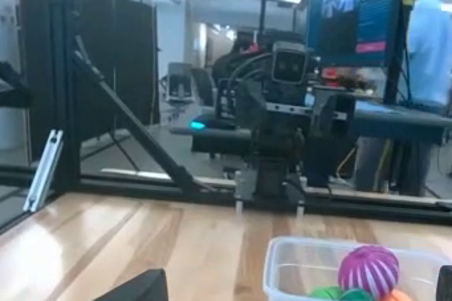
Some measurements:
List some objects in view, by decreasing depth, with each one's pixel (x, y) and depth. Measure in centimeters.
1. silver metal bracket: [43, 178], 68.3 cm
2. green toy: [334, 293], 38.3 cm
3. purple striped ball: [375, 269], 37.2 cm

